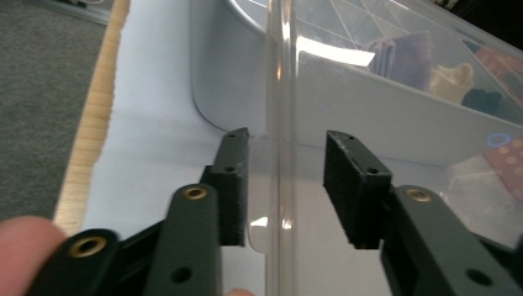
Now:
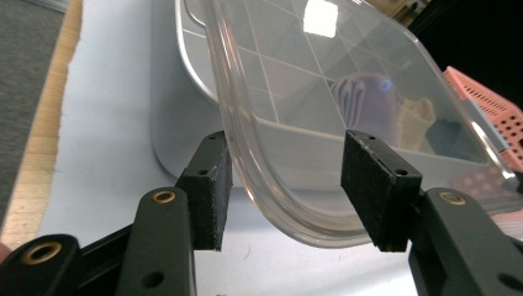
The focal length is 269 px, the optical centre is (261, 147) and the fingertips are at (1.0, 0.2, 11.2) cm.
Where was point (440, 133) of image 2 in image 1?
[478, 101]
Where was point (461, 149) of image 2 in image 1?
[504, 114]
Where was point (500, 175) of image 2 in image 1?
out of view
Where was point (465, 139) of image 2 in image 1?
[507, 109]
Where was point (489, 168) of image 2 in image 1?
out of view
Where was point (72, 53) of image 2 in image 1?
[123, 24]
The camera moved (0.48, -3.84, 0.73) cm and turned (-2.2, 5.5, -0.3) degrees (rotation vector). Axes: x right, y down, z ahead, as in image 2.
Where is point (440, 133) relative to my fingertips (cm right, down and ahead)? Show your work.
In image 1: (478, 101)
Lens distortion: small
Without the rotation = (478, 101) rotated by (2.2, -5.5, 0.3) degrees = (440, 95)
Shift in y = 95 − 133 = -38 px
Pixels from centre = 95 − 147 = -52 px
Depth = (focal length × move down − pixels from centre × move ahead) ÷ shift = (269 × (-3.84) − (-52) × 0.73) ÷ (-38) = (-1032.96 − (-37.96)) ÷ (-38) = -995 ÷ (-38) = 26.2 cm
Right of the camera ≈ 17.7 cm
Down from the camera ≈ -1.4 cm
Offset = (right, down, depth) − fingertips = (17.7, -1.4, 26.2) − (1.0, 0.2, 11.2) = (16.7, -1.6, 15.0) cm
Would closing now pinch that exact spot? no
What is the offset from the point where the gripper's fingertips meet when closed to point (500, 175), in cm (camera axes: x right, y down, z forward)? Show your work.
In image 1: out of view, so can't triangulate
Depth ≈ 24.3 cm
Right of the camera ≈ 21.8 cm
Down from the camera ≈ 2.5 cm
Offset = (right, down, depth) − fingertips = (21.8, 2.5, 24.3) − (1.0, 0.2, 11.2) = (20.8, 2.3, 13.1) cm
Would closing now pinch that exact spot? no
